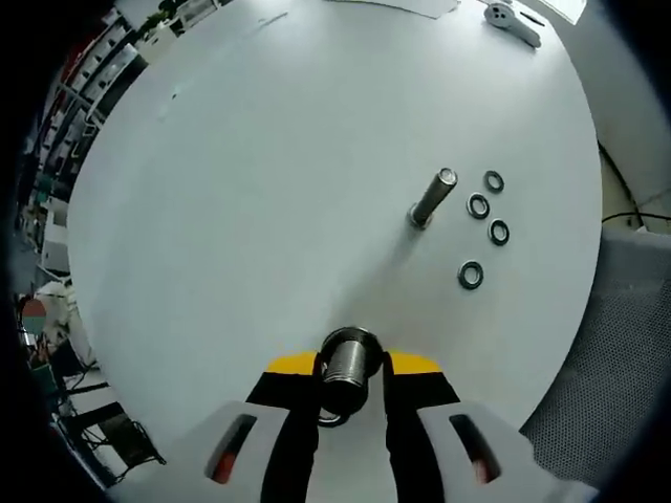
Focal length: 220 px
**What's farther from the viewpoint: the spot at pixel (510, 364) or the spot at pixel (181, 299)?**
The spot at pixel (181, 299)

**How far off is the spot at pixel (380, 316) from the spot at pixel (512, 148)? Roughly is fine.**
About 19cm

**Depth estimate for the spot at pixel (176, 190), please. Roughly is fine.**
About 16cm

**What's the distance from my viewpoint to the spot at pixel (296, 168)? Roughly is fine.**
About 15cm

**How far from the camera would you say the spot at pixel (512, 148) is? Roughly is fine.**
About 14cm

